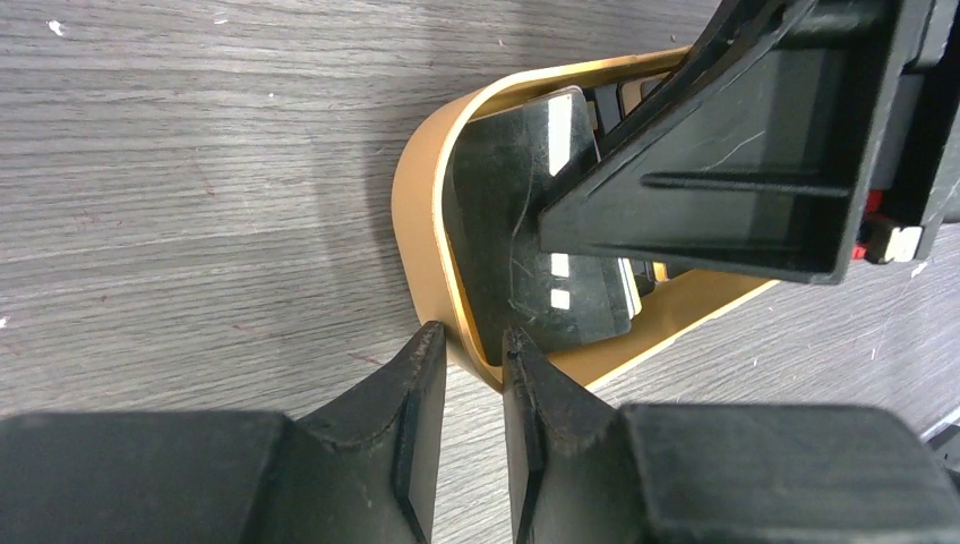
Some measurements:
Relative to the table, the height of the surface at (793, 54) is 90 millimetres.
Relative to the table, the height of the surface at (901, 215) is 107 millimetres.
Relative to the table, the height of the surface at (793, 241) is 87 millimetres.
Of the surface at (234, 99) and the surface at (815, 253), the surface at (815, 253) is higher.
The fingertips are 31 millimetres off the table.
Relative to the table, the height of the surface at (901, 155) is 106 millimetres.
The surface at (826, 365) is 0 millimetres above the table.
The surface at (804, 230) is 89 millimetres above the table.
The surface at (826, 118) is 94 millimetres above the table.
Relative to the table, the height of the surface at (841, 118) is 98 millimetres.
